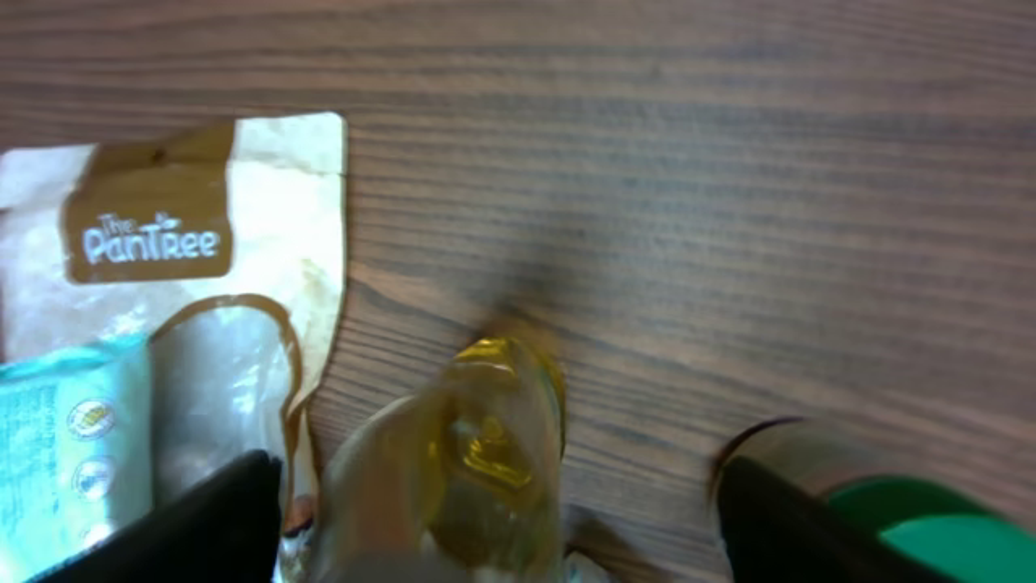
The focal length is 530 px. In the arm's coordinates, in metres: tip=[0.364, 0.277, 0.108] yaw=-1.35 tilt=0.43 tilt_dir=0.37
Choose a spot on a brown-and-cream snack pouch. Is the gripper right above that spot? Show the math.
Brown-and-cream snack pouch: at (174, 235)
Going straight down, the gripper lands at: (531, 385)
Error right in the image ~ -0.142 m
Error up in the image ~ 0.054 m
Image right, in the arm's axes = (cos(yaw), sin(yaw)) = (cos(-1.35), sin(-1.35)) = (0.219, -0.976)
Image up, in the arm's axes = (-sin(yaw), cos(yaw)) = (0.976, 0.219)
Move = error right * image right + error up * image up = -0.142 * (0.219, -0.976) + 0.054 * (0.976, 0.219) = (0.022, 0.150) m
Goal = tip + move = (0.364, 0.277) + (0.022, 0.150) = (0.386, 0.427) m
Length of the move = sqrt(0.022**2 + 0.150**2) = 0.152 m
Lined up (within 0.02 m)? 0.152 >= 0.02, so no
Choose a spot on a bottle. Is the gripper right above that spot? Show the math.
Bottle: at (891, 512)
Going straight down, the gripper lands at: (531, 385)
Error right in the image ~ 0.087 m
Error up in the image ~ -0.018 m
Image right, in the arm's axes = (cos(yaw), sin(yaw)) = (cos(-1.35), sin(-1.35)) = (0.219, -0.976)
Image up, in the arm's axes = (-sin(yaw), cos(yaw)) = (0.976, 0.219)
Move = error right * image right + error up * image up = 0.087 * (0.219, -0.976) + (-0.018) * (0.976, 0.219) = (0.001, -0.089) m
Goal = tip + move = (0.364, 0.277) + (0.001, -0.089) = (0.365, 0.188) m
Length of the move = sqrt(0.001**2 + (-0.089)**2) = 0.089 m
Lined up (within 0.02 m)? 0.089 >= 0.02, so no
